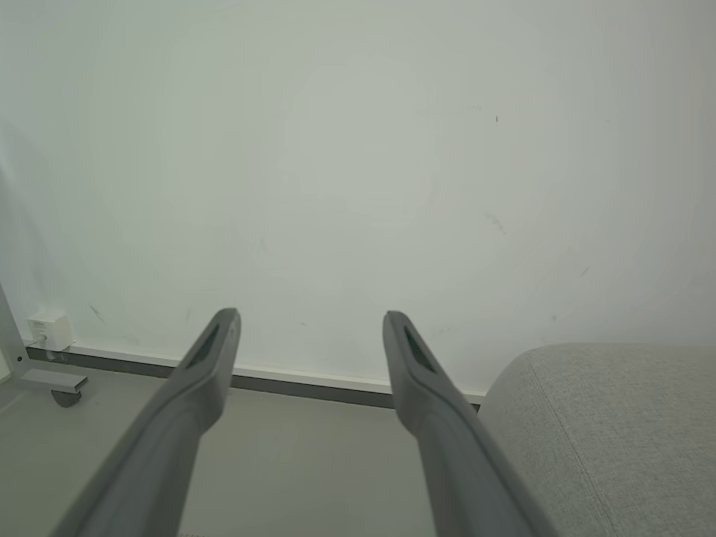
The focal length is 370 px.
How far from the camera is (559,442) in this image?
34.1 cm

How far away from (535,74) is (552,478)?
1.768 feet

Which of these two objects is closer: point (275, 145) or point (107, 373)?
point (275, 145)

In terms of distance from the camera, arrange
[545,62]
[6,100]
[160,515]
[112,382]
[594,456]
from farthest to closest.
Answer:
[112,382] → [6,100] → [545,62] → [594,456] → [160,515]

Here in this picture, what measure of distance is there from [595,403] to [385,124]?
19.07 inches

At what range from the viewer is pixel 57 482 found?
1.878ft

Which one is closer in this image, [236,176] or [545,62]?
[545,62]

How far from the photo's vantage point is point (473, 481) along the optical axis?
6.2 cm

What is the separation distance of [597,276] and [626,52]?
0.34 meters

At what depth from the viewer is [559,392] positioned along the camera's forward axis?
1.276 ft

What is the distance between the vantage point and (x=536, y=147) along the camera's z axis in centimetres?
60.9

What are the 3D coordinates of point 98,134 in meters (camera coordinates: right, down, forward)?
(-0.511, -0.267, 0.680)

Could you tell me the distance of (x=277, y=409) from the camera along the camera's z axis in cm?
78.9

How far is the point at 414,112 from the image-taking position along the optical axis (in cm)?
61.2

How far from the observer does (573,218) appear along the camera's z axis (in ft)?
2.09

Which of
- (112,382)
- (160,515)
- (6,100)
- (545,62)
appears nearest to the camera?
(160,515)

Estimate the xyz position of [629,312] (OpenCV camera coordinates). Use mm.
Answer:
(474, 79, 679)

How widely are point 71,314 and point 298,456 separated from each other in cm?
68.8

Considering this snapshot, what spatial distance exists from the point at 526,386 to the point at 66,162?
923 mm

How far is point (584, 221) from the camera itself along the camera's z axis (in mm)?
637

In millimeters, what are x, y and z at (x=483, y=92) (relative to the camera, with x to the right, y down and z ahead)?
(187, -265, 592)

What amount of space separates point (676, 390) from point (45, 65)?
1069 millimetres

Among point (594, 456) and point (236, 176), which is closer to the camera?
point (594, 456)
